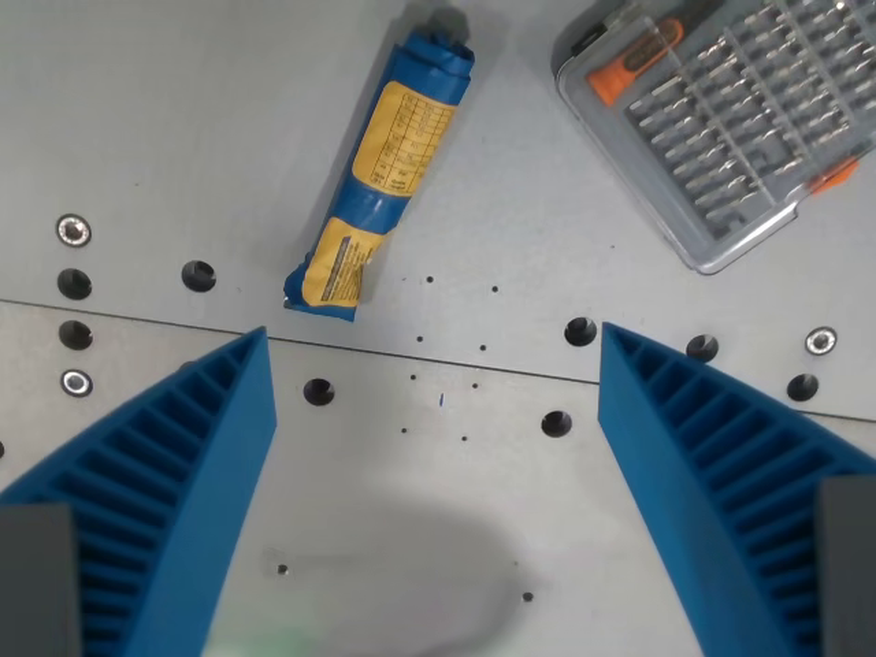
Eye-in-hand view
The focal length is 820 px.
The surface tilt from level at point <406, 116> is 19 deg.
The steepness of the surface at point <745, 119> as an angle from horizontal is 3 deg.
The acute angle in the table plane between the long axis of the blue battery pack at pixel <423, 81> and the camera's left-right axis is 64 deg.
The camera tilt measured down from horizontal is 64 deg.
